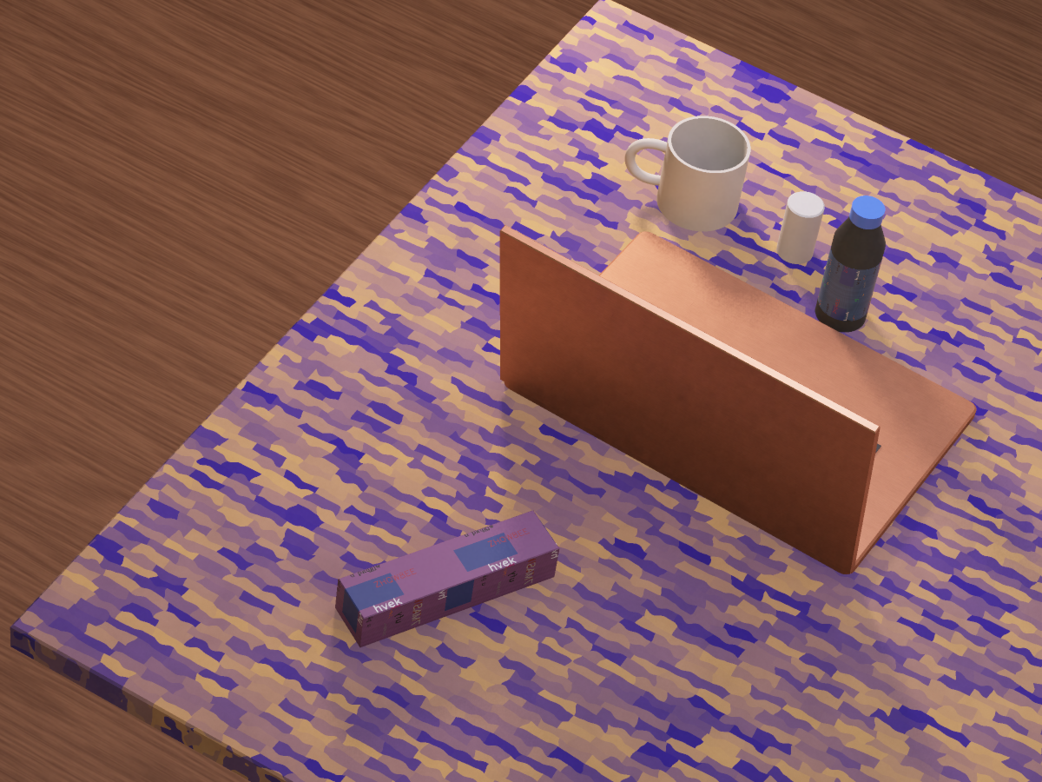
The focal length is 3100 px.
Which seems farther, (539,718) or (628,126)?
(628,126)

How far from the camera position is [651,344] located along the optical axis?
2555 mm

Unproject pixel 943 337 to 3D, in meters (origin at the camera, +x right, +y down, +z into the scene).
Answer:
(0.390, -0.049, 2.857)

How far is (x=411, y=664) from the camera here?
8.311ft

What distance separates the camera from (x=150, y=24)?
428.4cm

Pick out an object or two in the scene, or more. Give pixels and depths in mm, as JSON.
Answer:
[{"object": "cylinder", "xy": [800, 228], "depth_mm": 2866}, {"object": "box", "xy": [446, 578], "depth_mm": 2548}]

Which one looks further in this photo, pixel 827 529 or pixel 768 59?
pixel 768 59

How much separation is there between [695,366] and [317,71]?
1.815 meters

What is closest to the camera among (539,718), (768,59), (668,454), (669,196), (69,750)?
(539,718)

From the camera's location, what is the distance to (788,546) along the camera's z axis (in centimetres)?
266.3

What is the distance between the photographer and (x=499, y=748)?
2.486 metres

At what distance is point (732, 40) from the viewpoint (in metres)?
4.396

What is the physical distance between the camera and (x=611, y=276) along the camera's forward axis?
284.6cm

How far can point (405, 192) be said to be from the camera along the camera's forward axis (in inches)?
161.90

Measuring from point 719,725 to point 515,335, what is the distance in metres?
0.392

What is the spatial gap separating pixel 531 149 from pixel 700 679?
64.1 centimetres

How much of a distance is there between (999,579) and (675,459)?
0.296m

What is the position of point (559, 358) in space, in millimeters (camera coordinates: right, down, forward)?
(33, -28, 2660)
